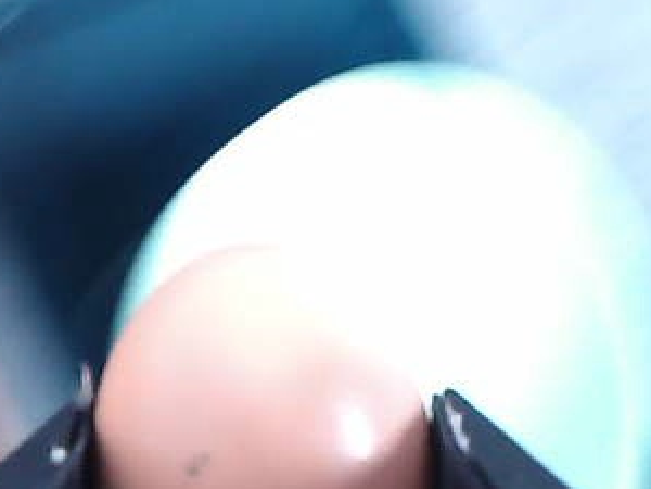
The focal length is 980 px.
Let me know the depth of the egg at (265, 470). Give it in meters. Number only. 0.109
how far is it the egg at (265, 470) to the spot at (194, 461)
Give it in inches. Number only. 0.3
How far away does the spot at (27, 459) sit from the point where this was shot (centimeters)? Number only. 10.8
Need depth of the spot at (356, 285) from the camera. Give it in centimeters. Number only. 12.8
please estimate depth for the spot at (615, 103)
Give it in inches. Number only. 14.4
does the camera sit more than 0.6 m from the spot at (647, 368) no
